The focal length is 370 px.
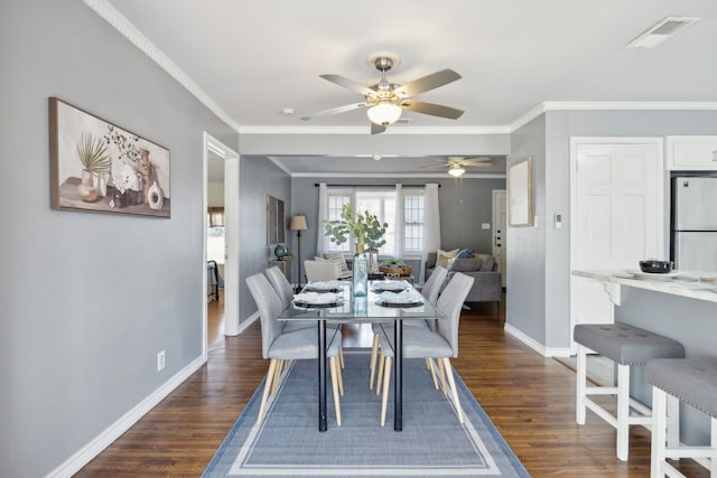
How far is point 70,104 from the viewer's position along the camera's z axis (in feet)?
5.78

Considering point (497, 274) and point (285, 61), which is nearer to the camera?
point (285, 61)

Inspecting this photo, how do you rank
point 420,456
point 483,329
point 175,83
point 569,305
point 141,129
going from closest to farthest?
point 420,456, point 141,129, point 175,83, point 569,305, point 483,329

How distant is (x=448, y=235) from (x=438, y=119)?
4170 millimetres

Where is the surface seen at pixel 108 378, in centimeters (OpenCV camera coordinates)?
(-139, 78, 207)

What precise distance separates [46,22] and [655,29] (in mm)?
3245

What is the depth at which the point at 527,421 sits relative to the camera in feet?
7.70

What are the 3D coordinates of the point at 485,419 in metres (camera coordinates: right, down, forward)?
(0.80, 1.14, 2.36)

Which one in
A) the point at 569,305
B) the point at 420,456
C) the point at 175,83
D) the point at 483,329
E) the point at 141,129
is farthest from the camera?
the point at 483,329

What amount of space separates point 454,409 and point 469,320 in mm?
2653

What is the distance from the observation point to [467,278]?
94.1 inches

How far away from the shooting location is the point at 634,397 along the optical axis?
7.51 ft

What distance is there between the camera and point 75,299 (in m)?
1.83

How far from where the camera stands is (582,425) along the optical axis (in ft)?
7.51

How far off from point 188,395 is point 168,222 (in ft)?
4.19

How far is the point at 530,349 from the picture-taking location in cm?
377

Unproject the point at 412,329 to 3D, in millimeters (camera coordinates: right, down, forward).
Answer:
(380, 635, 2615)

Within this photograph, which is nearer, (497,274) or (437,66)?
(437,66)

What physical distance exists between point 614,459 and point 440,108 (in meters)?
2.34

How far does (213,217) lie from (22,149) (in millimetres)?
6862

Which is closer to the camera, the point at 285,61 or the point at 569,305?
the point at 285,61

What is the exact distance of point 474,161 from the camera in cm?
556

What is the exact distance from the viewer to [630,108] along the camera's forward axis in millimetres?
3566
